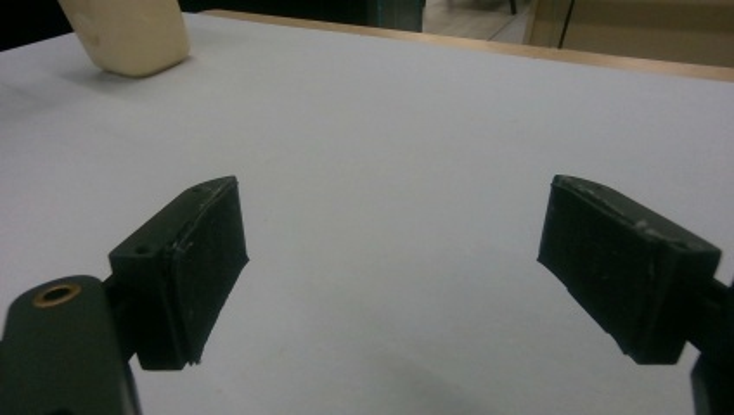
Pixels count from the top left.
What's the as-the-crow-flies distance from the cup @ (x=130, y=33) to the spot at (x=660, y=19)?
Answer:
About 59.2 in
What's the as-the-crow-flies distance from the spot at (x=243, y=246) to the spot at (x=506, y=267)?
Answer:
About 4.8 in
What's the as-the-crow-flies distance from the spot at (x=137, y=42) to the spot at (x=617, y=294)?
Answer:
About 17.1 in
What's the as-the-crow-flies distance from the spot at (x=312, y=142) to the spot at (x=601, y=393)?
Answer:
About 8.4 in
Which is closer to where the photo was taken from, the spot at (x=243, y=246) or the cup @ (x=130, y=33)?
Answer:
The spot at (x=243, y=246)
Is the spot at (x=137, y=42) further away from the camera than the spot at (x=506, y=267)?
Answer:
Yes
